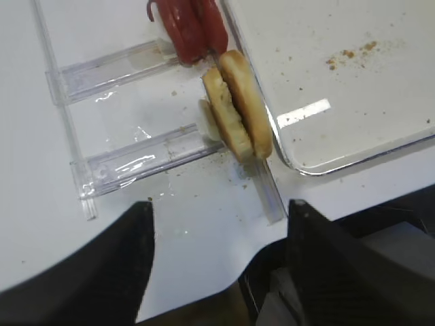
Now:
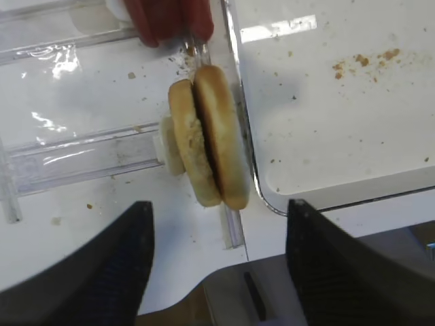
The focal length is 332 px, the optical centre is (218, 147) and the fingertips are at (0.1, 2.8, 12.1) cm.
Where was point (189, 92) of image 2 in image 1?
[217, 70]
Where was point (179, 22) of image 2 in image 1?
[204, 46]
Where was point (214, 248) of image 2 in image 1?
[258, 225]
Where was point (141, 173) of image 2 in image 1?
[188, 166]
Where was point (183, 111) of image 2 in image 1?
[213, 78]
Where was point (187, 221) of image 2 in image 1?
[231, 203]
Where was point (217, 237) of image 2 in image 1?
[258, 214]
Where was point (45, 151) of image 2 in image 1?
[113, 158]
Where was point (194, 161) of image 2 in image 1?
[226, 110]
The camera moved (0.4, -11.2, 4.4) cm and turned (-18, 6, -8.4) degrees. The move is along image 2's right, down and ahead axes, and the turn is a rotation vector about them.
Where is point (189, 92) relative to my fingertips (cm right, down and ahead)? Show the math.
Same point in image 1: (217, 70)
Lens distortion: small
With the camera's turn undone = (217, 70) rotated by (18, -6, 8.4) degrees = (201, -55)
Disparity in y = -55 - 92 = -147 px
Pixels from centre = -55 - 147 = -202 px
Depth = (focal length * move down - pixels from centre * move ahead) / disparity = (332 * (-11.2) - (-202) * 4.4) / (-147) = (-3718.4 - (-888.8)) / (-147) = -2829.6 / (-147) = 19.2 cm
Right of the camera = (x - centre x) * depth / focal length = (189 - 218) * 19.2 / 332 = -1.7 cm
Down from the camera = (y - centre y) * depth / focal length = (92 - 147) * 19.2 / 332 = -3.2 cm
From the fingertips = (right, down, depth) - fingertips = (-1.7, -3.2, 19.2) - (0.1, 2.8, 12.1) = (-1.8, -6.0, 7.1) cm
Between the fingers? no
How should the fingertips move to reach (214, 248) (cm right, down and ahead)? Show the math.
Same point in image 1: (258, 225)
Lens distortion: small
With the camera's turn undone = (258, 225) rotated by (18, -6, 8.4) degrees = (218, 122)
Disparity in y = 122 - 248 = -126 px
Pixels from centre = 122 - 147 = -25 px
Depth = (focal length * move down - pixels from centre * move ahead) / disparity = (332 * (-11.2) - (-25) * 4.4) / (-126) = (-3718.4 - (-110)) / (-126) = -3608.4 / (-126) = 28.6 cm
Right of the camera = (x - centre x) * depth / focal length = (214 - 218) * 28.6 / 332 = -0.3 cm
Down from the camera = (y - centre y) * depth / focal length = (248 - 147) * 28.6 / 332 = 8.7 cm
From the fingertips = (right, down, depth) - fingertips = (-0.3, 8.7, 28.6) - (0.1, 2.8, 12.1) = (-0.4, 5.9, 16.5) cm
Between the fingers? no
